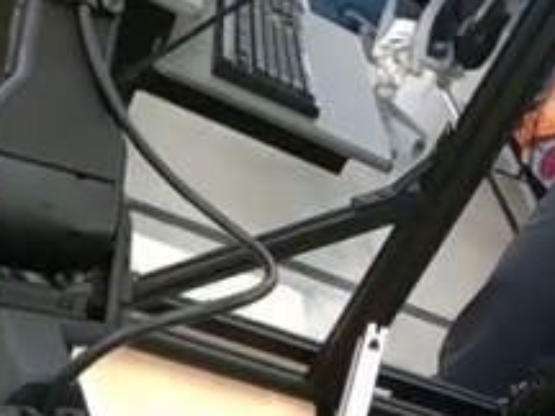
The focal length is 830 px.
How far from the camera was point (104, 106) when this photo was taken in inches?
15.67

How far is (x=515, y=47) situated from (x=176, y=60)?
62.2 centimetres

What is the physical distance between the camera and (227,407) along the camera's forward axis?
0.724m

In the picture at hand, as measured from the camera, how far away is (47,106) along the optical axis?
38.2cm

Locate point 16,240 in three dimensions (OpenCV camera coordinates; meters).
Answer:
(-0.105, 0.014, 0.366)

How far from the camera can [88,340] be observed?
37.2 cm

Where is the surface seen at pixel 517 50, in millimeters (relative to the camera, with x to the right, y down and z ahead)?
(182, -120, 623)

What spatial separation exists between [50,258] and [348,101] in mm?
964

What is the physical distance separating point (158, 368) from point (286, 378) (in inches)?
4.65

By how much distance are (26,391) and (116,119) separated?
0.134 metres

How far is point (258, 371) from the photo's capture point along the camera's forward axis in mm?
765

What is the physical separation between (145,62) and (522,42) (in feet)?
2.034

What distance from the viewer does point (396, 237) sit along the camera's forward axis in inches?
27.74

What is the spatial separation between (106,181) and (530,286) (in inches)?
32.82

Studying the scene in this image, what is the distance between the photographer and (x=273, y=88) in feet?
3.870

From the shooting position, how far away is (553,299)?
1081mm

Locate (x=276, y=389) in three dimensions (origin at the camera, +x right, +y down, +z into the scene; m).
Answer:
(0.000, 0.168, 0.771)

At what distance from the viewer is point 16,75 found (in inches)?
14.98
